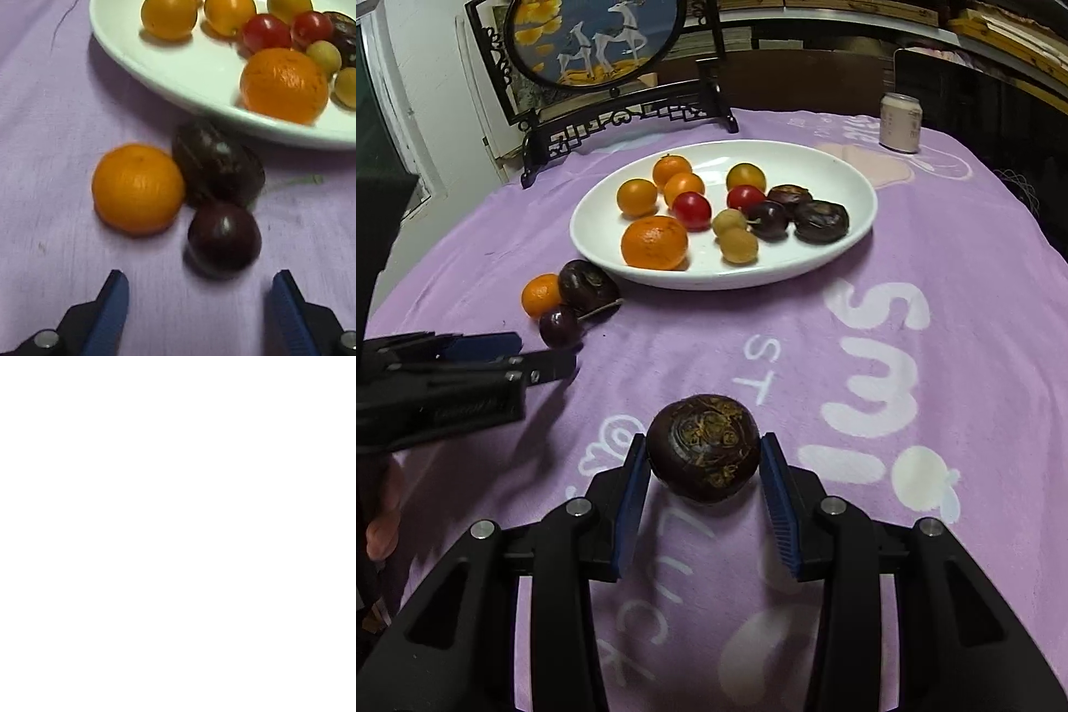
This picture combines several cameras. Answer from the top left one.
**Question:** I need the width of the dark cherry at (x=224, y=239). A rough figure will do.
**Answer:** 1 inch

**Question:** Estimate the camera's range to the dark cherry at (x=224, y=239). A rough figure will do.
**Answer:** Approximately 5 inches.

